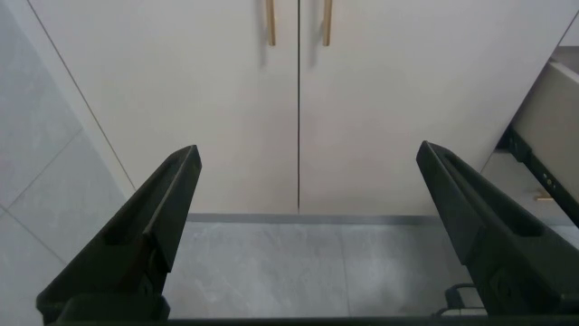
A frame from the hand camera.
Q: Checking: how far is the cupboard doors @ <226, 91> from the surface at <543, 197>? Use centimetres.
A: 80.3 centimetres.
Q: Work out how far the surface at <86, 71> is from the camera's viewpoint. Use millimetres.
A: 515 millimetres.
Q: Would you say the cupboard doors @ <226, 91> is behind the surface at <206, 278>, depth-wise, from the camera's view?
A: No.
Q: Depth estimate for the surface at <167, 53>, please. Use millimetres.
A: 492 millimetres.
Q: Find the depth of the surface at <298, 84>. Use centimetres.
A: 53.1 centimetres.
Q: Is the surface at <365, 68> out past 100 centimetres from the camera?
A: No.
